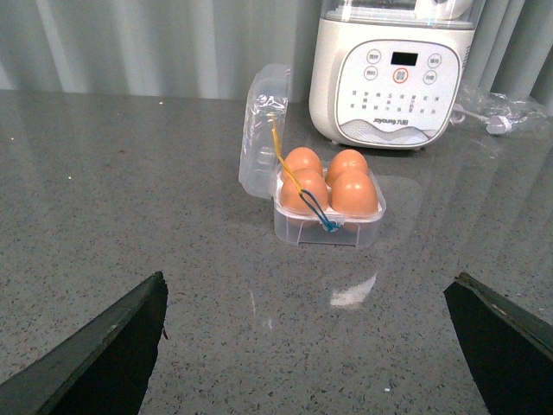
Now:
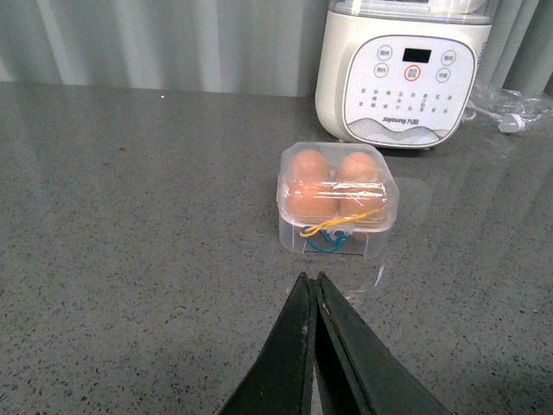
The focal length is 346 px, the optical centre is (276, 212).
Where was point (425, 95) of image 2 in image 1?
[413, 96]
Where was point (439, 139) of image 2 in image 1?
[428, 139]
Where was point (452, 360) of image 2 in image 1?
[439, 339]
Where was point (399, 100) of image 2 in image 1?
[389, 102]
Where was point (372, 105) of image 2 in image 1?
[363, 106]
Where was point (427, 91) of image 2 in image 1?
[415, 92]
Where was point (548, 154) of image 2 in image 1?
[534, 153]
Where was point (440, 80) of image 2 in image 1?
[427, 82]
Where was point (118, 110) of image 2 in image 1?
[118, 115]
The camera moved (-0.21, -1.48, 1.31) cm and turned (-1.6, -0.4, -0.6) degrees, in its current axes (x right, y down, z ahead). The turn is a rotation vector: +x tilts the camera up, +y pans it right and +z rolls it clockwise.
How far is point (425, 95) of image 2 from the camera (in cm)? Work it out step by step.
Match in image 1: (413, 96)
Lens distortion: small
Without the rotation = (413, 96) rotated by (1.6, 0.4, 0.6) degrees = (418, 86)
Disparity in y = 86 - 95 = -9 px, too small to triangulate
Depth ~ 41.5 cm
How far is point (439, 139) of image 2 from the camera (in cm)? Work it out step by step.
Match in image 1: (428, 139)
Lens distortion: small
Without the rotation = (428, 139) rotated by (1.6, 0.4, 0.6) degrees = (433, 130)
Disparity in y = 130 - 139 = -9 px, too small to triangulate
Depth ~ 44.7 cm
